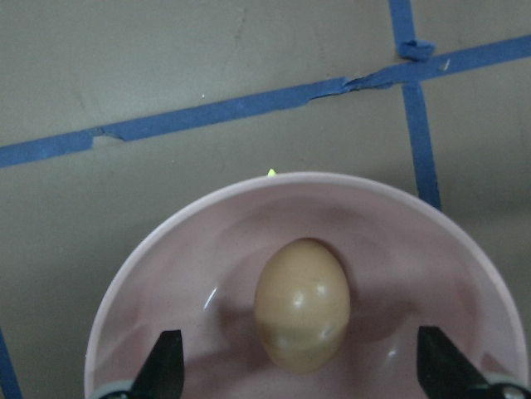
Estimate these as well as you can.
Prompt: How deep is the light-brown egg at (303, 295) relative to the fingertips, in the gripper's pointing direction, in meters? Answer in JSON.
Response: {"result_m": 0.006}

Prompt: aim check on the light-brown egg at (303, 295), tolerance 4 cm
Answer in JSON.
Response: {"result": true}

